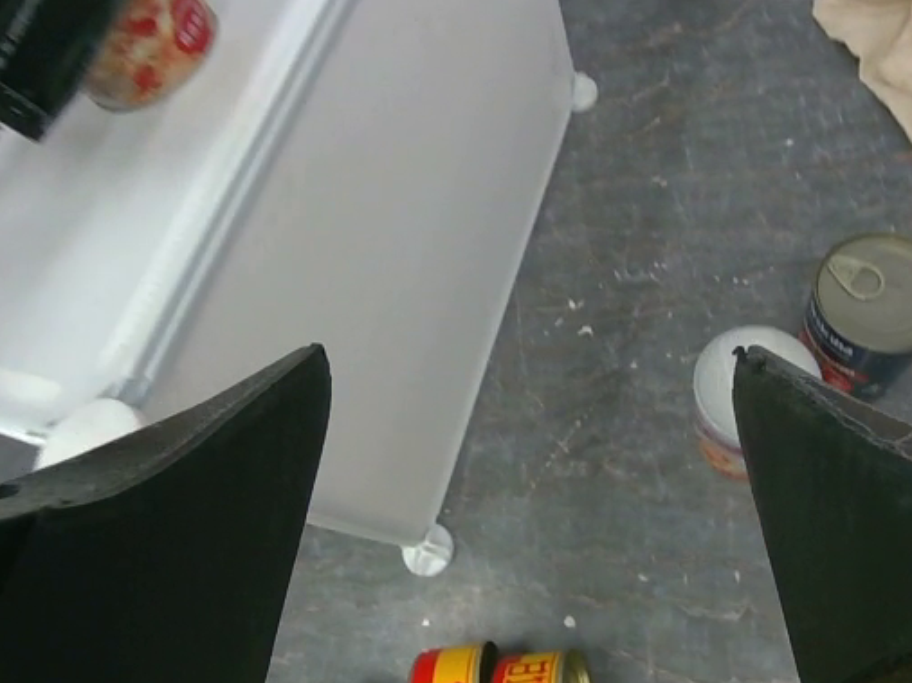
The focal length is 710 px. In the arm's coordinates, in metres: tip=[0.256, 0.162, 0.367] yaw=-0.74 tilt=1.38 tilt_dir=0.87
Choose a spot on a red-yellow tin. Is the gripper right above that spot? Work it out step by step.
Red-yellow tin: at (451, 676)
Where the gripper would land: (653, 566)
Gap right in the image ≈ -0.115 m
Gap up in the image ≈ -0.063 m
Image right, in the arm's axes = (cos(yaw), sin(yaw)) = (cos(-0.74), sin(-0.74)) = (0.738, -0.674)
Image up, in the arm's axes = (-sin(yaw), cos(yaw)) = (0.674, 0.738)
Move = gap right × image right + gap up × image up = -0.115 × (0.738, -0.674) + (-0.063) × (0.674, 0.738) = (-0.127, 0.031) m
Goal = tip + move = (0.256, 0.162) + (-0.127, 0.031) = (0.129, 0.193) m
Distance to move = √((-0.127)² + 0.031²) = 0.131 m
Lined up (within 0.02 m)? 0.131 ≥ 0.02, so no
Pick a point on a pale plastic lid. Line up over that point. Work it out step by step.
Pale plastic lid: at (714, 368)
Where the gripper would land: (653, 566)
Gap right in the image ≈ 0.049 m
Gap up in the image ≈ 0.086 m
Image right, in the arm's axes = (cos(yaw), sin(yaw)) = (cos(-0.74), sin(-0.74)) = (0.738, -0.674)
Image up, in the arm's axes = (-sin(yaw), cos(yaw)) = (0.674, 0.738)
Move = gap right × image right + gap up × image up = 0.049 × (0.738, -0.674) + 0.086 × (0.674, 0.738) = (0.094, 0.030) m
Goal = tip + move = (0.256, 0.162) + (0.094, 0.030) = (0.350, 0.192) m
Distance to move = √(0.094² + 0.030²) = 0.099 m
Lined up before the move (within 0.02 m)? 0.099 ≥ 0.02, so no
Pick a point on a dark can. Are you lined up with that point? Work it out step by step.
Dark can: at (884, 296)
Where the gripper would land: (653, 566)
Gap right in the image ≈ 0.149 m
Gap up in the image ≈ 0.126 m
Image right, in the arm's axes = (cos(yaw), sin(yaw)) = (cos(-0.74), sin(-0.74)) = (0.738, -0.674)
Image up, in the arm's axes = (-sin(yaw), cos(yaw)) = (0.674, 0.738)
Move = gap right × image right + gap up × image up = 0.149 × (0.738, -0.674) + 0.126 × (0.674, 0.738) = (0.195, -0.007) m
Goal = tip + move = (0.256, 0.162) + (0.195, -0.007) = (0.451, 0.155) m
Distance to move = √(0.195² + (-0.007)²) = 0.195 m
Lined up (within 0.02 m)? 0.195 ≥ 0.02, so no
